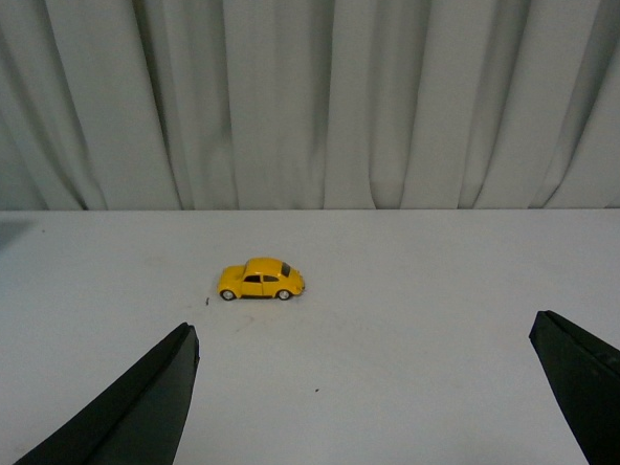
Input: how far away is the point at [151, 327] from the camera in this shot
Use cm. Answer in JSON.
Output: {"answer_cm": 48.7}
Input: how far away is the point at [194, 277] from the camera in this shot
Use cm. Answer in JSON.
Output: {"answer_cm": 56.9}
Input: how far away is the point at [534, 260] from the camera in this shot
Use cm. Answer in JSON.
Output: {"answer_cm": 60.4}
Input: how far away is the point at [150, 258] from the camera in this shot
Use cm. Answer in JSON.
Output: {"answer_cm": 61.2}
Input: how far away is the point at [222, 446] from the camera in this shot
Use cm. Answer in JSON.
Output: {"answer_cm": 35.9}
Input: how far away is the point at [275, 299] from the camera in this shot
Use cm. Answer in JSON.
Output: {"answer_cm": 52.5}
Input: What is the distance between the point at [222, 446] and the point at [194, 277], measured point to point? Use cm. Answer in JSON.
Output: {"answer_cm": 25.7}
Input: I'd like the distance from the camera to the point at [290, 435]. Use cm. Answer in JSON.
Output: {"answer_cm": 36.8}
